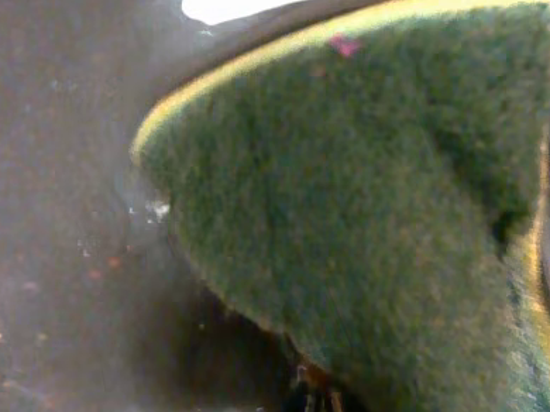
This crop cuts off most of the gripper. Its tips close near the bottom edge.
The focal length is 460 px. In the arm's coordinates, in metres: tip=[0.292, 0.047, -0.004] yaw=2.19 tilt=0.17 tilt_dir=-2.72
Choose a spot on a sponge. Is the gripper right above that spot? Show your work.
Sponge: pixel (343, 155)
Where the gripper would land: (320, 396)
Offset right in the image ≈ 0.004 m
Offset up in the image ≈ 0.051 m
Image right, in the arm's axes = (cos(yaw), sin(yaw)) = (cos(2.19), sin(2.19)) = (-0.580, 0.814)
Image up, in the arm's axes = (-sin(yaw), cos(yaw)) = (-0.814, -0.580)
Move = offset right · image right + offset up · image up = 0.004 · (-0.580, 0.814) + 0.051 · (-0.814, -0.580) = (-0.044, -0.026) m
Target = tip + move = (0.292, 0.047) + (-0.044, -0.026) = (0.248, 0.021) m
Distance to move = √((-0.044)² + (-0.026)²) = 0.051 m
Lined up (within 0.02 m)? 0.051 ≥ 0.02, so no
